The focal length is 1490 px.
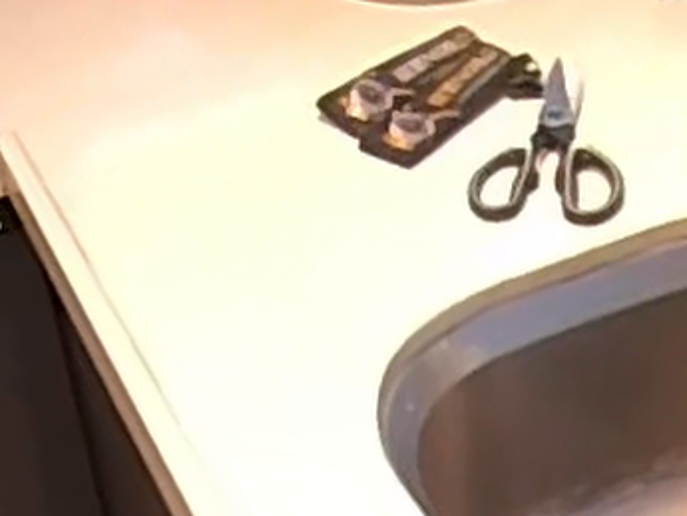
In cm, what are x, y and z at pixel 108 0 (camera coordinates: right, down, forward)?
(-25.0, -27.3, 156.3)

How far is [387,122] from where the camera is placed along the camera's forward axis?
3.505 feet

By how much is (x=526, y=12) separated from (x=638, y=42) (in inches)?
4.01

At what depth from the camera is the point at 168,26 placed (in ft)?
5.219

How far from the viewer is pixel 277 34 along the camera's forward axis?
159.7cm

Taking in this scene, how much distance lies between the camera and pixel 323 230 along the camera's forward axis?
1.637 m

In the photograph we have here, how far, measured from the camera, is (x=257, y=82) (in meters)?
1.616

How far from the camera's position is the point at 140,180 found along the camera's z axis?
162.7 cm

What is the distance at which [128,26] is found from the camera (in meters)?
1.578

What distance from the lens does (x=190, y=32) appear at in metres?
1.592

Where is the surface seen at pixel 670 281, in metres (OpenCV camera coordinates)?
(0.201, 0.014, 0.942)

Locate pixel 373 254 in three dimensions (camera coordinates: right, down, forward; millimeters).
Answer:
(31, -5, 1637)

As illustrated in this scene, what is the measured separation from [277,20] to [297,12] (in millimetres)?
23

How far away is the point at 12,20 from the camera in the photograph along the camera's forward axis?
1526 mm
